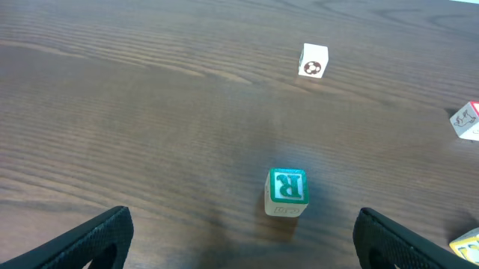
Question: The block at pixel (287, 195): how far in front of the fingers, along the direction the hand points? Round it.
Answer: Around 3 inches to go.

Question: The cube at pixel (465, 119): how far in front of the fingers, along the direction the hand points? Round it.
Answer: Around 7 inches to go.

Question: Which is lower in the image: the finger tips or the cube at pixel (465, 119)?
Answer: In the image, the finger tips appear lower than the cube at pixel (465, 119).

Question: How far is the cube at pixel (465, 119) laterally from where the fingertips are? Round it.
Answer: I'd say 10 inches right.

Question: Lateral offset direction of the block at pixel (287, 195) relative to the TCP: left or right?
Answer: Easy: right.

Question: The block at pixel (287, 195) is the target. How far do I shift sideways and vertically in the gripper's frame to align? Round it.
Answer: You'd move 1 inch right and 2 inches down.

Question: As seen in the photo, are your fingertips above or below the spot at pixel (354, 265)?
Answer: In the photo, the fingertips are above the spot at pixel (354, 265).

